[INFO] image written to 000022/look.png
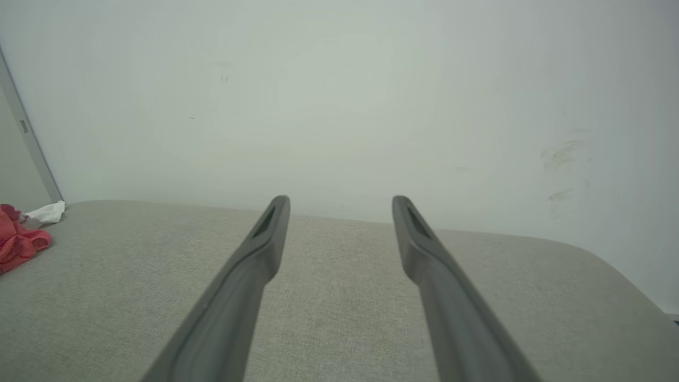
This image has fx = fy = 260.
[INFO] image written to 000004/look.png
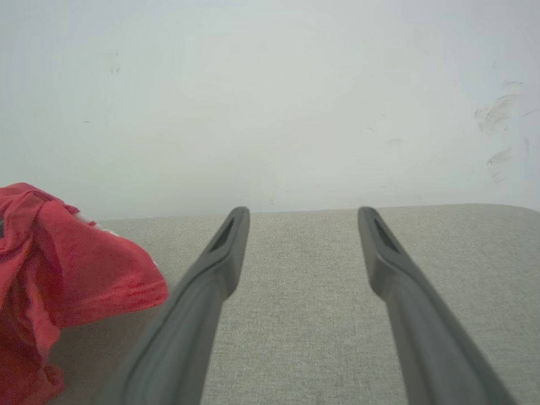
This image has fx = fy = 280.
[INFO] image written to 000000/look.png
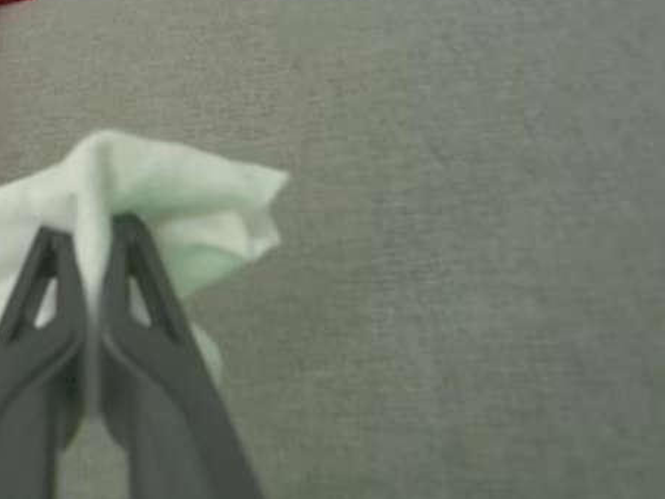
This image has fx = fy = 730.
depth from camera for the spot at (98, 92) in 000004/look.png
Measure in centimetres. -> Close to 58.7 cm.
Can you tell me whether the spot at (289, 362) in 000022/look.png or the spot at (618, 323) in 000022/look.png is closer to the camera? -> The spot at (289, 362) in 000022/look.png is closer.
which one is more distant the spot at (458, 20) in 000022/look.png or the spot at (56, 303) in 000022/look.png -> I'd go with the spot at (458, 20) in 000022/look.png.
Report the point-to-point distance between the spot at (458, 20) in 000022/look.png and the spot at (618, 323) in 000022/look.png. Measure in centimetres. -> Somewhere around 51.1 cm.
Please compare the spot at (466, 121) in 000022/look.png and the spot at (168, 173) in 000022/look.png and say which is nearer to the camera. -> The spot at (466, 121) in 000022/look.png is closer to the camera.
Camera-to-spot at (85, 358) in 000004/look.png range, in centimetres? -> About 24.9 cm from the camera.
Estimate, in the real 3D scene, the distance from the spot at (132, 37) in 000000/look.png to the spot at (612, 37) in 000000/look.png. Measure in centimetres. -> Around 16.4 cm, point to point.
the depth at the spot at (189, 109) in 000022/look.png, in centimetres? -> Its depth is about 62.8 cm.
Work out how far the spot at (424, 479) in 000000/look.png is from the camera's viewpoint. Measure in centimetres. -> It's 18.6 cm away.
